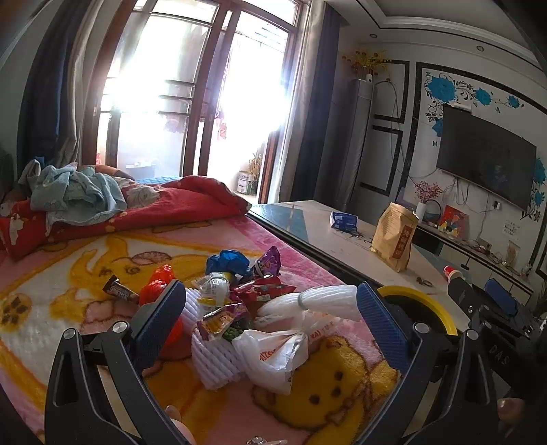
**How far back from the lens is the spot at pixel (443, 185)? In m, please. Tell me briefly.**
About 1.67 metres.

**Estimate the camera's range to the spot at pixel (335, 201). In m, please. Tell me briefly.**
2.37 metres or so.

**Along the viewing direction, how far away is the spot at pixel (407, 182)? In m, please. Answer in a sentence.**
The depth is 2.01 metres.

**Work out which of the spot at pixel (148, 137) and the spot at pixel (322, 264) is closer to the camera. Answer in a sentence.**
The spot at pixel (322, 264) is closer.

